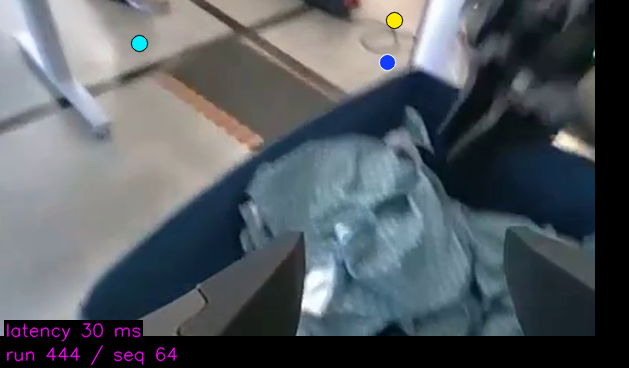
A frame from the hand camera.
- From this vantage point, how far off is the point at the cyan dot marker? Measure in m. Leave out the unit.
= 2.23
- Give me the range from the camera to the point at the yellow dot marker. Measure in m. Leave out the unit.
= 2.61
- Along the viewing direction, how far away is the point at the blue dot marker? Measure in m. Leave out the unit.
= 2.30
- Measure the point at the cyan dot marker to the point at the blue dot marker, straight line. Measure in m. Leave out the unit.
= 1.18
